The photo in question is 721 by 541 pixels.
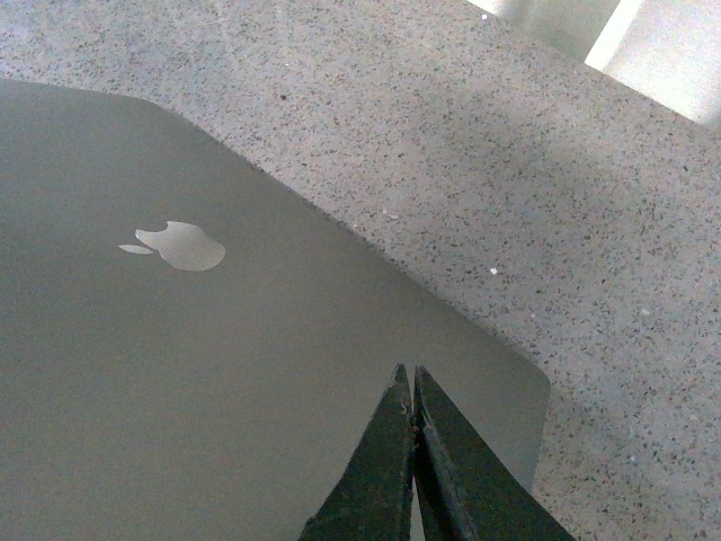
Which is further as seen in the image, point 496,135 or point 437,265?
point 496,135

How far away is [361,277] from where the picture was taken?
24.7 cm

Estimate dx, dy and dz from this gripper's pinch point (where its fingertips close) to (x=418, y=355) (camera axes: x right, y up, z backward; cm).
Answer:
(2.2, -1.8, -12.9)

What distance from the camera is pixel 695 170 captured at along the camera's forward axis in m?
0.280

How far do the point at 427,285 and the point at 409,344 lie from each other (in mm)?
39

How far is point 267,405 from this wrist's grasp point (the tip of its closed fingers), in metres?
0.136

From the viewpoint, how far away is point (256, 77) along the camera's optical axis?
31.6 cm

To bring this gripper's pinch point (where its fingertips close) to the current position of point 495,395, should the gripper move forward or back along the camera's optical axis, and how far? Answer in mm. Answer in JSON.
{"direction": "forward", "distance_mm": 121}

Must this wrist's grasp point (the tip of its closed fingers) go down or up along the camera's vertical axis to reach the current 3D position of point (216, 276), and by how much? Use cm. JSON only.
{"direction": "up", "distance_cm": 2.2}

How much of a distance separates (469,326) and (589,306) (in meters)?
0.073

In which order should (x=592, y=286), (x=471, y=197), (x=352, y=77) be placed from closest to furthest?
(x=592, y=286) → (x=471, y=197) → (x=352, y=77)

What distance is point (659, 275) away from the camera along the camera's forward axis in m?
0.254

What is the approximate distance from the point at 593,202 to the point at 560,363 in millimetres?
105

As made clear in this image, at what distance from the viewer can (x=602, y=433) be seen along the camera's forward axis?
0.730 ft

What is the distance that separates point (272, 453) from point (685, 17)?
0.327 meters

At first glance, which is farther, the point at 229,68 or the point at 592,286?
the point at 229,68

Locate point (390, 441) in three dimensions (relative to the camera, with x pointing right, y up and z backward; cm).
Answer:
(0.5, -2.7, -7.4)

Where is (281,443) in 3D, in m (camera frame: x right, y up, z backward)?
(-0.038, -0.079, -0.211)

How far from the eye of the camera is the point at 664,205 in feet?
0.888

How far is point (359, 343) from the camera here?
9.17 inches

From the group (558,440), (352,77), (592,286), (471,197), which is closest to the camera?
(558,440)

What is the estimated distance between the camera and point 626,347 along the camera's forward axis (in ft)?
0.783

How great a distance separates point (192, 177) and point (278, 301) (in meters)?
0.101

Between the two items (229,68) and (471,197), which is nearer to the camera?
(471,197)

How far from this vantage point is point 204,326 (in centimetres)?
23.6

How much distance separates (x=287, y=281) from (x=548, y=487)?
167mm

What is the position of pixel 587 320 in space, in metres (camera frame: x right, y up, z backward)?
(0.124, -0.024, -0.245)
